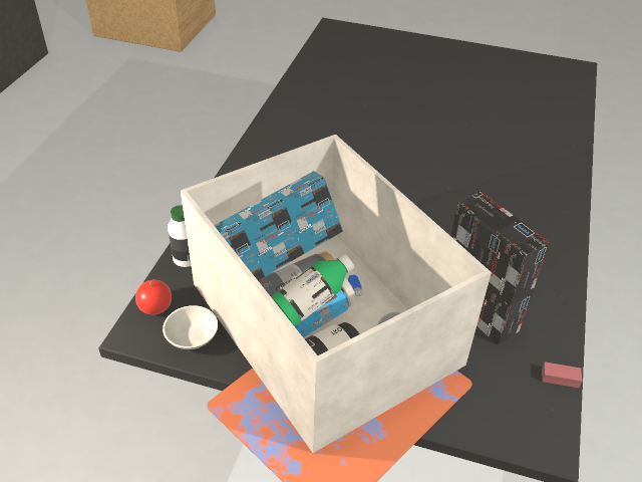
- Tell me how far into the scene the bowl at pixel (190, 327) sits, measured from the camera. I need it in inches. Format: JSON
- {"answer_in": 48}
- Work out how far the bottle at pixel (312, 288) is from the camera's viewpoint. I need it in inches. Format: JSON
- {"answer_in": 43}
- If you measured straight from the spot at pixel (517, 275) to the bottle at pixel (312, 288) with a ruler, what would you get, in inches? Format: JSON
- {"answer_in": 12}
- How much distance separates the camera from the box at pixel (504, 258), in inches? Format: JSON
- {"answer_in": 43}
